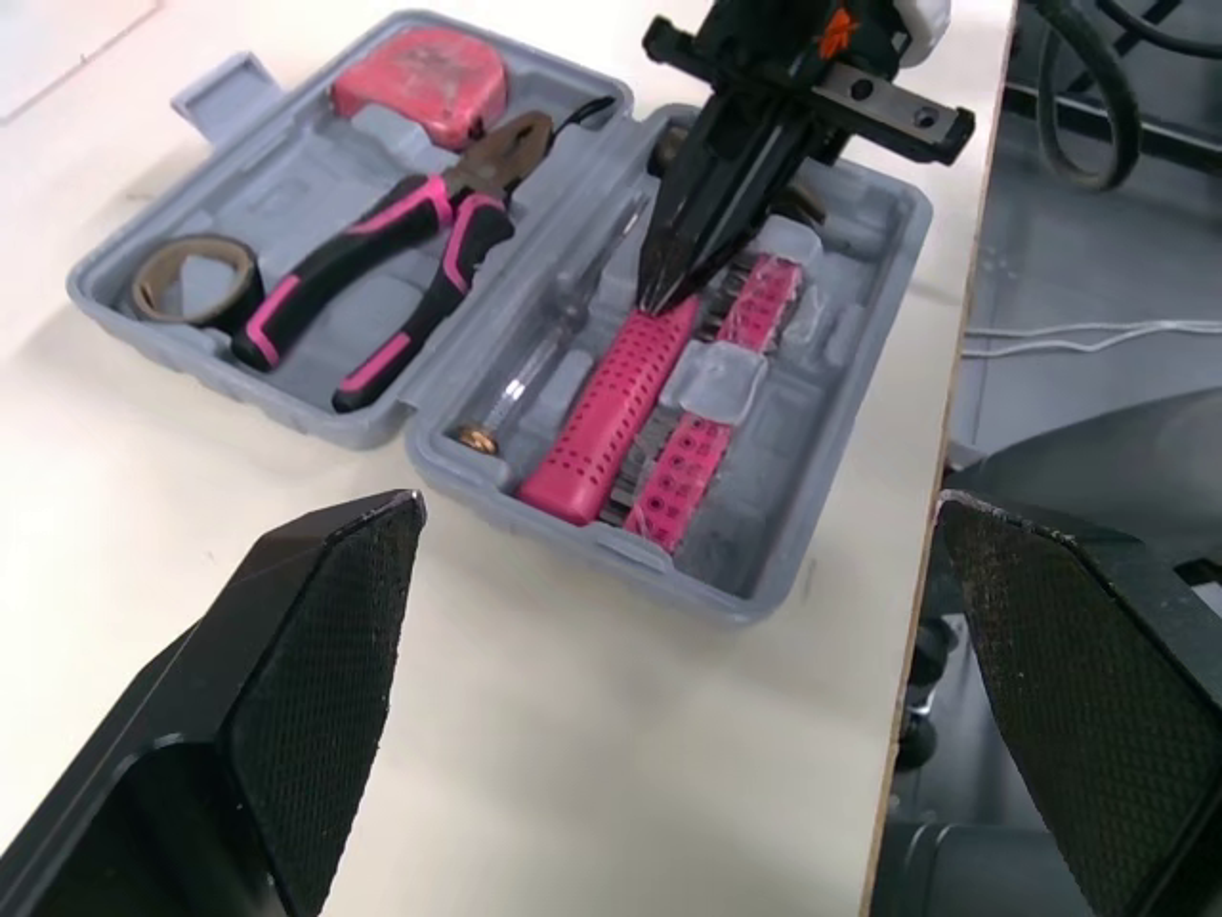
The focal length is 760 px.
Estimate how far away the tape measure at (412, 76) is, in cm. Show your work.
Real size ≈ 6.2 cm
Endpoints: (360, 59), (505, 107)
Apparent size = √((505 - 360)² + (107 - 59)²) = 153 px
Depth = focal length · real size / apparent size = 760 · 6.2 / 153 = 30.8 cm
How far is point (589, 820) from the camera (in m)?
0.189
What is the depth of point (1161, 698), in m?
0.062
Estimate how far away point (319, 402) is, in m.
0.238
